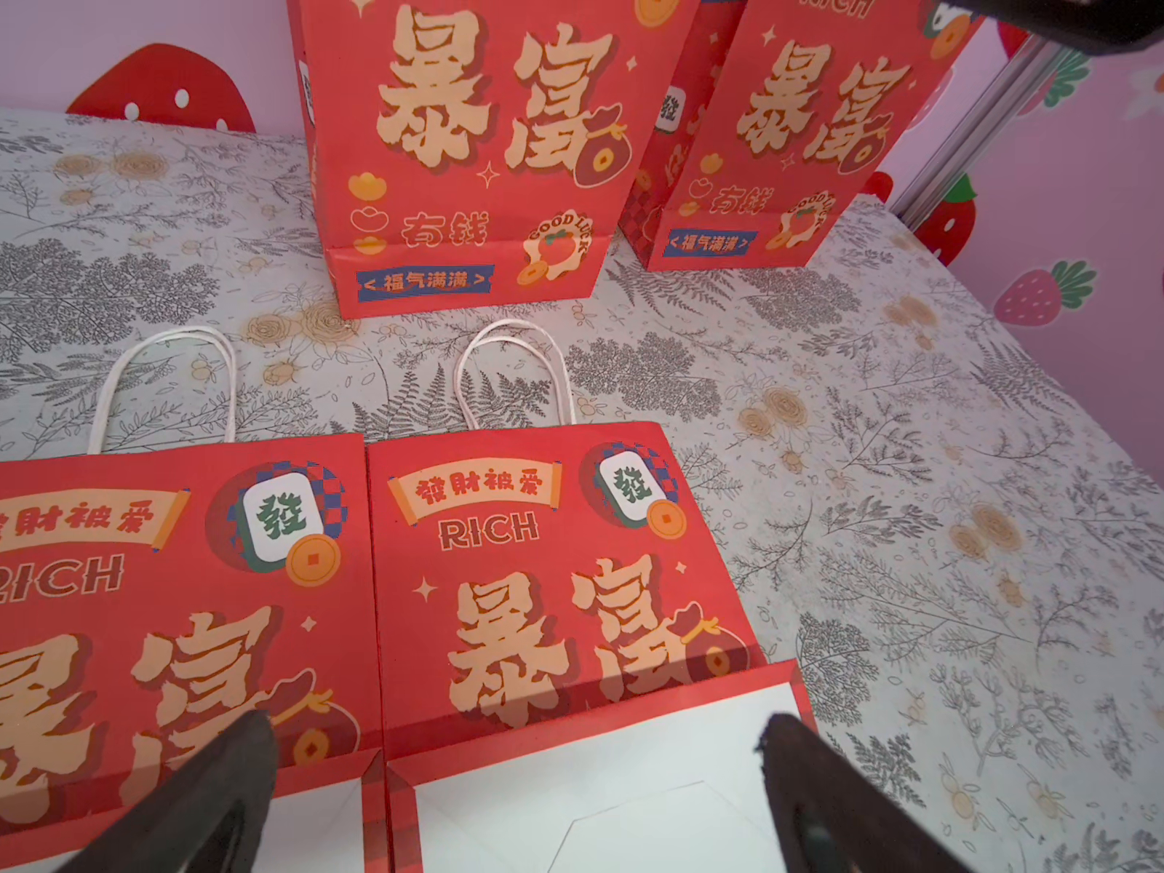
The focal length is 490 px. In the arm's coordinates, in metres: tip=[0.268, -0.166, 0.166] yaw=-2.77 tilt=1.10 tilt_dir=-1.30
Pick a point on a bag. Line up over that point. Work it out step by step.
Bag: pixel (557, 598)
Where the gripper would land: (466, 785)
Error right in the image ≈ 0.044 m
Error up in the image ≈ 0.083 m
Image right, in the arm's axes = (cos(yaw), sin(yaw)) = (cos(-2.77), sin(-2.77)) = (-0.932, -0.363)
Image up, in the arm's axes = (-sin(yaw), cos(yaw)) = (0.363, -0.932)
Move = error right × image right + error up × image up = 0.044 × (-0.932, -0.363) + 0.083 × (0.363, -0.932) = (-0.011, -0.093) m
New position = tip + move = (0.268, -0.166) + (-0.011, -0.093) = (0.257, -0.259) m
Length of the move = √((-0.011)² + (-0.093)²) = 0.094 m
Already lined up (within 0.02 m)? 0.094 ≥ 0.02, so no
